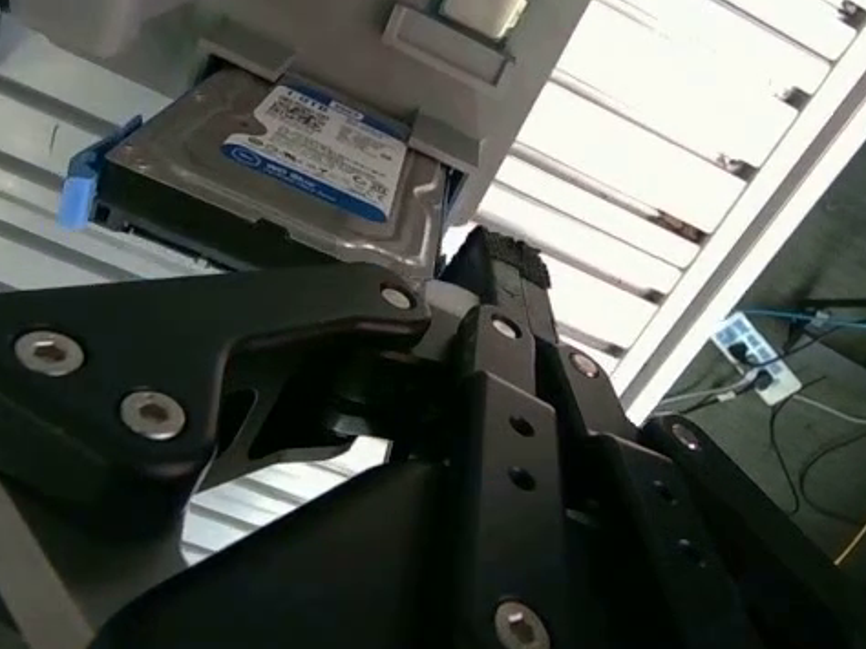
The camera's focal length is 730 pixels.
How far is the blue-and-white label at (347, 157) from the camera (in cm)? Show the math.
Physical span ~ 5.8 cm
Endpoints: (253, 115), (399, 180)
Span in pixels = sqrt((399 - 253)**2 + (180 - 115)**2) = 160 px
Depth = focal length * physical span / span in pixels = 730 * 5.8 / 160 = 26.5 cm
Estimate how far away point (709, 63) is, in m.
0.332
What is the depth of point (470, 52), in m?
0.318
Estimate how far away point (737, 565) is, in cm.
10.0
